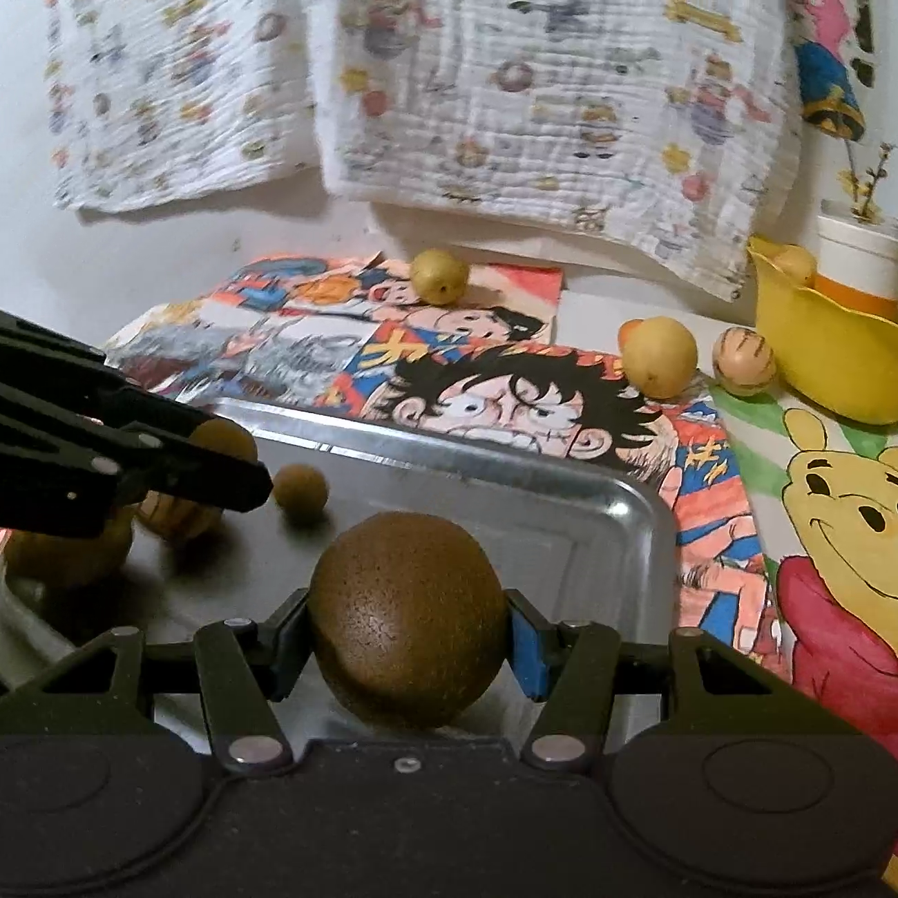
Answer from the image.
Is the yellow bowl at (814, 356) neither left of the centre nor in the exact middle of the photo? Yes.
If the hand sits mid-frame, which side of it, left or right, has more room to spare because of the yellow bowl at (814, 356)? Left.
Suppose the photo fades out column by column, beginning on the right. Is the yellow round fruit at (661, 350) gone before the middle of the picture? Yes.
